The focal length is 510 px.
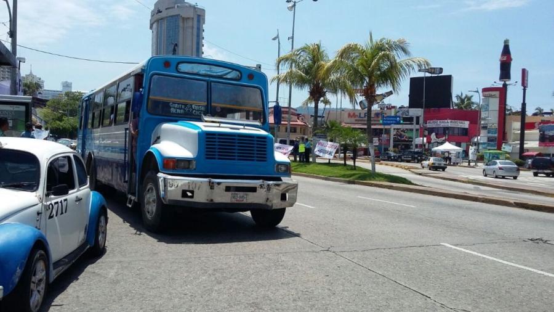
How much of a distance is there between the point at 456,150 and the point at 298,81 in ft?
107

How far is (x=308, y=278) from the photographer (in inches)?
235

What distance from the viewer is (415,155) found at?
64.4 metres

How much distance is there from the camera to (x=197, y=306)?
491cm

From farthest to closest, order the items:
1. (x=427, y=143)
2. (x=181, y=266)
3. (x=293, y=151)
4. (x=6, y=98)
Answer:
(x=427, y=143) → (x=293, y=151) → (x=6, y=98) → (x=181, y=266)

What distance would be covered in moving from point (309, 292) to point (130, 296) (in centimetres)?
186

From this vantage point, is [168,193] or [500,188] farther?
[500,188]

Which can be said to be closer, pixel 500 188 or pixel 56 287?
pixel 56 287

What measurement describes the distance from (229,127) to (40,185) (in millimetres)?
3920

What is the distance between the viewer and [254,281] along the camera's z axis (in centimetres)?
579

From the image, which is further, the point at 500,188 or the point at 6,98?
the point at 500,188

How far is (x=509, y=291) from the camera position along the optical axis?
575cm

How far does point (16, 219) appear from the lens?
436 cm

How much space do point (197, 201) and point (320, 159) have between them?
42520 millimetres

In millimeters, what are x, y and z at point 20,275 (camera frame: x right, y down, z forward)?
(-2016, 935, 3992)

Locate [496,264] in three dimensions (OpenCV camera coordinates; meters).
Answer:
(3.04, 1.50, 7.05)

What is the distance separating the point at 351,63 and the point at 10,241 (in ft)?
74.8

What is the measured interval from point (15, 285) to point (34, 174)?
1426 millimetres

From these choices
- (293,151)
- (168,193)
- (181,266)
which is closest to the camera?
(181,266)

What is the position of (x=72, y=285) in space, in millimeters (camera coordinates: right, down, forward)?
(-2210, 1397, 5512)

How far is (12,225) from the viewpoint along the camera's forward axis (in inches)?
165

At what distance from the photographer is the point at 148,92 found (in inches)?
350

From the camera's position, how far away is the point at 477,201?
16.1 meters
